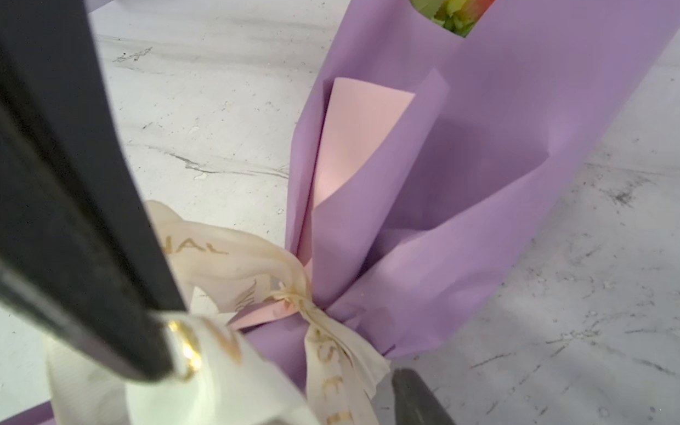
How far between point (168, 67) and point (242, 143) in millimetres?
159

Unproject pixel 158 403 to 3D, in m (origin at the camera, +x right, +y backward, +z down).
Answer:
(-0.029, -0.059, 0.028)

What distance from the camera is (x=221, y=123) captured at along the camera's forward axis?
31.0 centimetres

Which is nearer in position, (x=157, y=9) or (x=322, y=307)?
(x=322, y=307)

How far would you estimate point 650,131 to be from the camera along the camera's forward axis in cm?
25.4

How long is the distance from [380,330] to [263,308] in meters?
0.04

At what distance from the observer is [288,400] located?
0.208 ft

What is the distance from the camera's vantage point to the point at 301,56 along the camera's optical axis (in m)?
0.34

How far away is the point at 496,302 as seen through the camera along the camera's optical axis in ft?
0.68

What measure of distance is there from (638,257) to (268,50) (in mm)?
321

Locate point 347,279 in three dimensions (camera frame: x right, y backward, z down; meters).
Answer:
(0.002, -0.138, 0.022)

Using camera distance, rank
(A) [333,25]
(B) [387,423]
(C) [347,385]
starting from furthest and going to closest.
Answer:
(A) [333,25] → (B) [387,423] → (C) [347,385]

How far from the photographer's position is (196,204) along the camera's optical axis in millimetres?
264

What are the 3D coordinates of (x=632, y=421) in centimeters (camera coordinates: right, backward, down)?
(12.1, -17.8, 8.1)

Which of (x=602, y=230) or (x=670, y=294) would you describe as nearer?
(x=670, y=294)

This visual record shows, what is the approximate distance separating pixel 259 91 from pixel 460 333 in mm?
244

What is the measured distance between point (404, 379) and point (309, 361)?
4.6cm

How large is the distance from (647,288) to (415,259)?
148mm

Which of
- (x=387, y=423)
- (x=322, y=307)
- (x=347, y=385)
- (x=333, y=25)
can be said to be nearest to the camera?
(x=347, y=385)

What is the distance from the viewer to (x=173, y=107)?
330mm

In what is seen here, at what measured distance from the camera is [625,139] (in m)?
0.25

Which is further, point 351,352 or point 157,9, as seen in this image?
point 157,9

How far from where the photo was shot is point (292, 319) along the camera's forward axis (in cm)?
14.1
